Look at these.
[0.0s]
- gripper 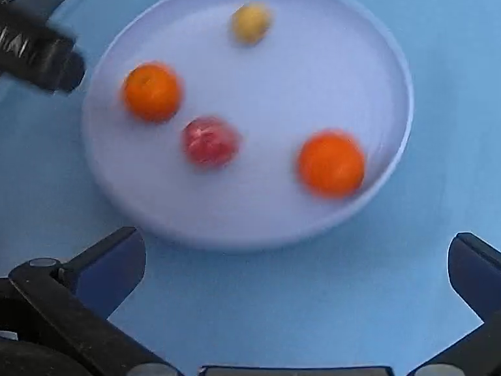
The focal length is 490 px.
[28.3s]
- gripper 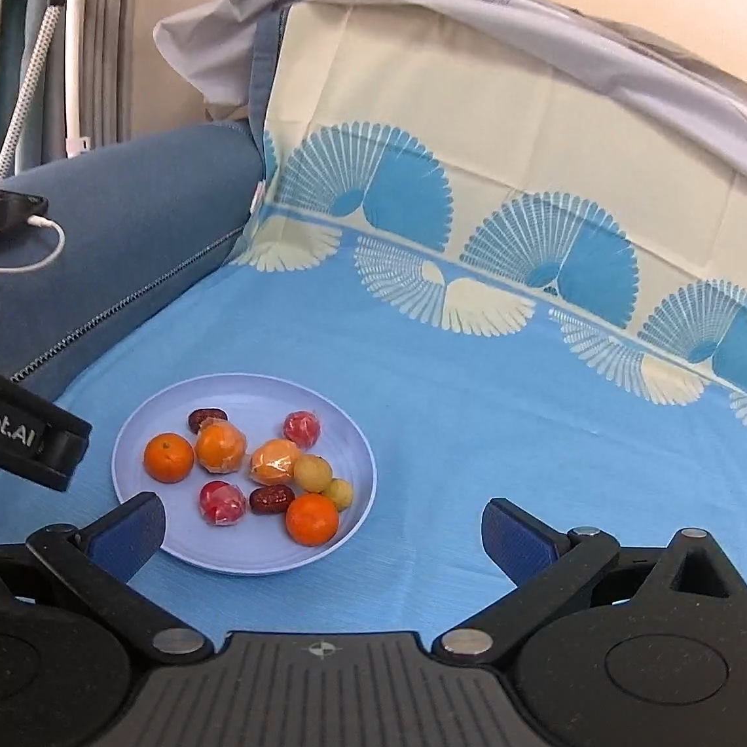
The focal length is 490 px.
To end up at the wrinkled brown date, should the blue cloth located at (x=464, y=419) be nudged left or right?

left

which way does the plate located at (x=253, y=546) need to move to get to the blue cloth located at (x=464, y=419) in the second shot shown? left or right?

right

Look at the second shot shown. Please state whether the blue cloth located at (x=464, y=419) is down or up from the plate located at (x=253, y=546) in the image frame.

up

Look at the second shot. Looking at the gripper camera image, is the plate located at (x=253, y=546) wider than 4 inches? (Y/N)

Y

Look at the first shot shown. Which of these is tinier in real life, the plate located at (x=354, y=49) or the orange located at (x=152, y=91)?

the orange

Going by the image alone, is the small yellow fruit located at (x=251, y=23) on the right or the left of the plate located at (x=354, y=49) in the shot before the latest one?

left

